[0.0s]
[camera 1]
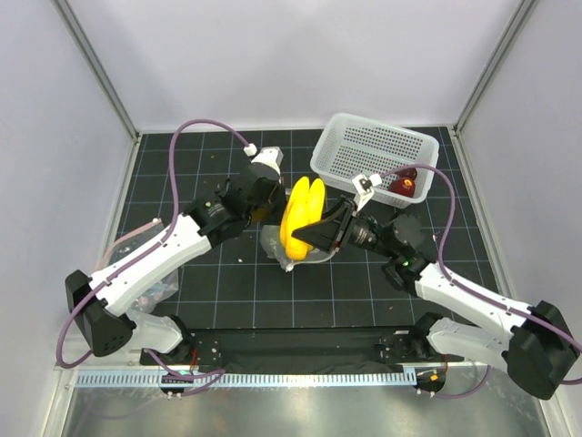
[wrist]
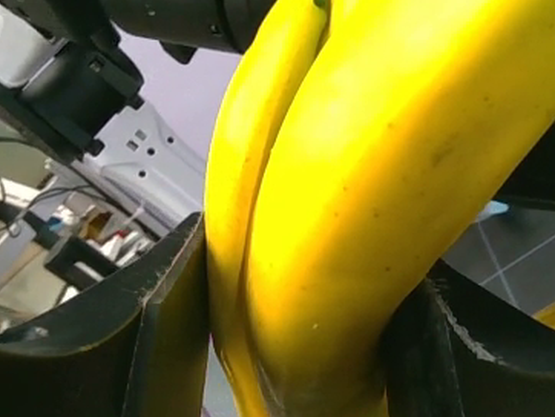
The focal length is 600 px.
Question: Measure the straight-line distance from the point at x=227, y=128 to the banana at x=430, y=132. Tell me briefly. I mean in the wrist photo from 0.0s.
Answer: That's roughly 4.1 cm.

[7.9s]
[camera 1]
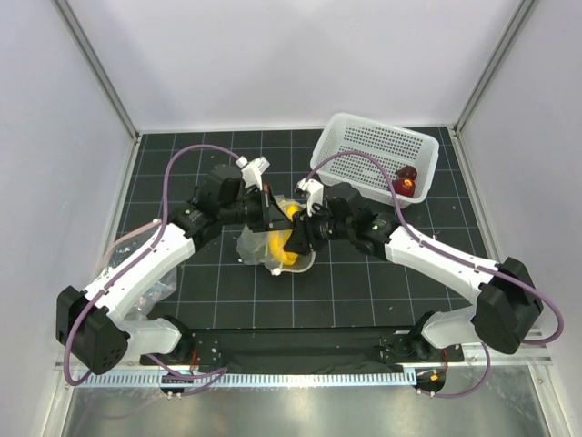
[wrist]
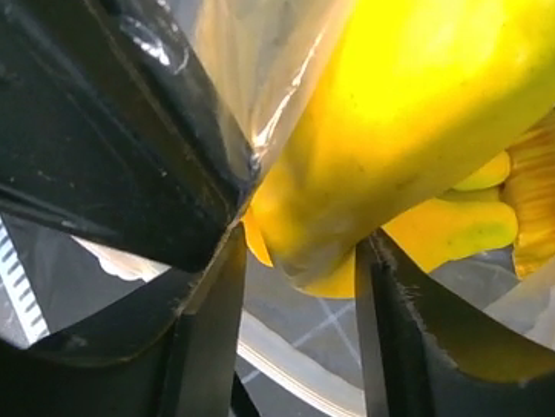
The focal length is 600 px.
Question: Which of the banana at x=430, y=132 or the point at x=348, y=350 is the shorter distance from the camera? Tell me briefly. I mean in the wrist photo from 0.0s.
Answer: Closer: the banana at x=430, y=132

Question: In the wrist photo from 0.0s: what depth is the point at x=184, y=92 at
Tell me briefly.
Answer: 78.5 cm from the camera.

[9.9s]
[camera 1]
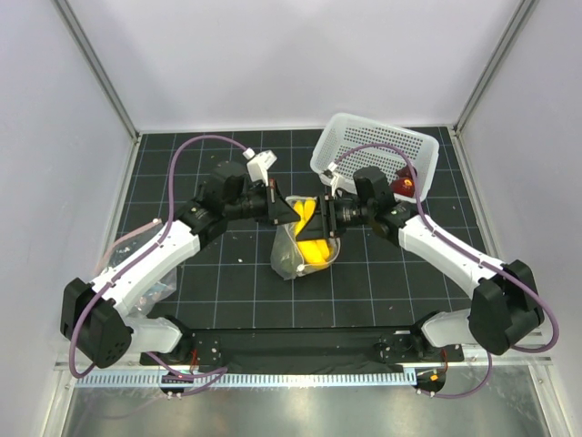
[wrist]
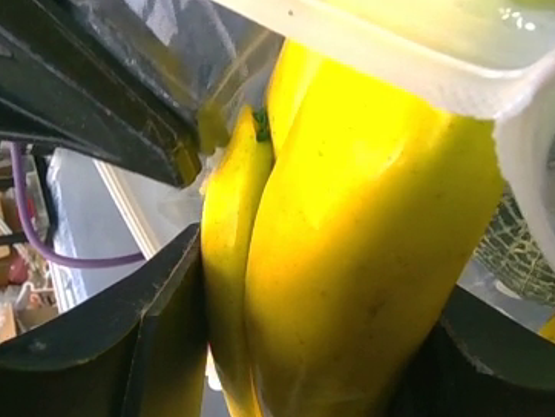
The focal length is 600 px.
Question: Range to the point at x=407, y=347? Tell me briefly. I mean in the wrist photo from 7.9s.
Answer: 7.8 cm or so.

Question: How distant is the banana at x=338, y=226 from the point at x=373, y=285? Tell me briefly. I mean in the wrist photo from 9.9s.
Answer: approx 1.0 cm

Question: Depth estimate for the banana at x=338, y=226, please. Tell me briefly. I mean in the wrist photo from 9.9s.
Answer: That's 7.4 cm.

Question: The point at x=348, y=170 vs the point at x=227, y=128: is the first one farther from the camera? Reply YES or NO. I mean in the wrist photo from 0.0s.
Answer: NO

